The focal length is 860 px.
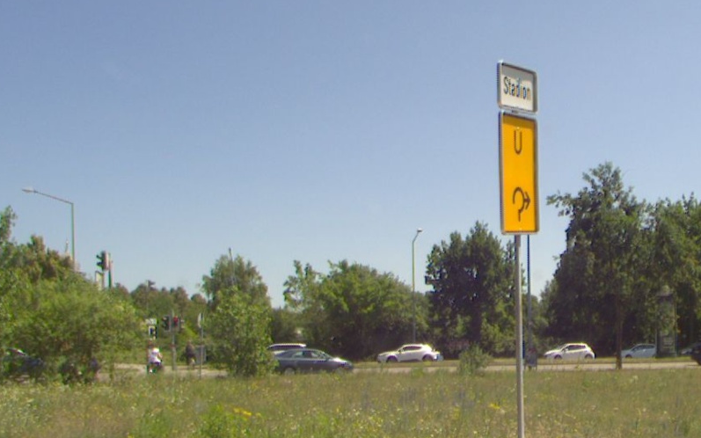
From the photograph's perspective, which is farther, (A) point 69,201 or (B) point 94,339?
(A) point 69,201

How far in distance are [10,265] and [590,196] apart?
2963 centimetres

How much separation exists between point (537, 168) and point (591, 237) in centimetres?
3952

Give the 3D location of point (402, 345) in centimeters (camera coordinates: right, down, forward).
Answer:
(446, 1038, 7412)

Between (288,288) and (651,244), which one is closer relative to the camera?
(651,244)

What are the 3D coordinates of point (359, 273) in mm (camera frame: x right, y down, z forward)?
(799, 4366, 73109)

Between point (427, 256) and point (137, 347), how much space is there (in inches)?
1734

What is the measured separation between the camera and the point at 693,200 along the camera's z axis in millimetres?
71604

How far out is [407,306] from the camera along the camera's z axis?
74266 mm

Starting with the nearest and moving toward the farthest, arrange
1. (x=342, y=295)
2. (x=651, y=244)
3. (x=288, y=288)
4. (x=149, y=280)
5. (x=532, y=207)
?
(x=532, y=207) → (x=651, y=244) → (x=149, y=280) → (x=342, y=295) → (x=288, y=288)

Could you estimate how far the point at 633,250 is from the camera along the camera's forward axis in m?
42.7

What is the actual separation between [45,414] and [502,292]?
193 ft

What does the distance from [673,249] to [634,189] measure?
4.20 metres

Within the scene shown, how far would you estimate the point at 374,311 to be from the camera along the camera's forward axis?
2691 inches

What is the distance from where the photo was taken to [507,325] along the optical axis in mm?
77253

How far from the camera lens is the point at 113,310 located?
28.4 m

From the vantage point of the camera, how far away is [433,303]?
233 feet

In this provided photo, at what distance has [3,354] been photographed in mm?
25919

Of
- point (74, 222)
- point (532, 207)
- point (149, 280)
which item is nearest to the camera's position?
point (532, 207)

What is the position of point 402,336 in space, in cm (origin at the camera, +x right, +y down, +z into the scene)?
(446, 969, 7420)

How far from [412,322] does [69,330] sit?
49.0 metres

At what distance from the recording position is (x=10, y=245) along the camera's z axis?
87.4 ft
